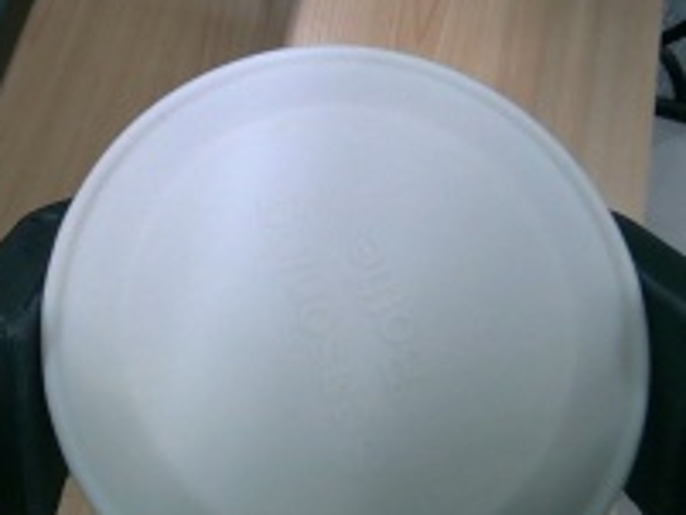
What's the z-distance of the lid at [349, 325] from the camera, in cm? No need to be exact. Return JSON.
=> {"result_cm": 8}
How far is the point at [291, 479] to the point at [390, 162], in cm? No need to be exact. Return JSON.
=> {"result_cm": 3}
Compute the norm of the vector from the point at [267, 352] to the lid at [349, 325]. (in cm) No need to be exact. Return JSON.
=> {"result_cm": 1}
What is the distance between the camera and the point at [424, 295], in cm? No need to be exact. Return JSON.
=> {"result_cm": 8}
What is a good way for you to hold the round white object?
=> Gently, by opposite sides of its rim.
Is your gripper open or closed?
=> It is open, with its dark fingers spread wide apart.
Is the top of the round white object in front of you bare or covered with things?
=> It is bare, with nothing resting on it.
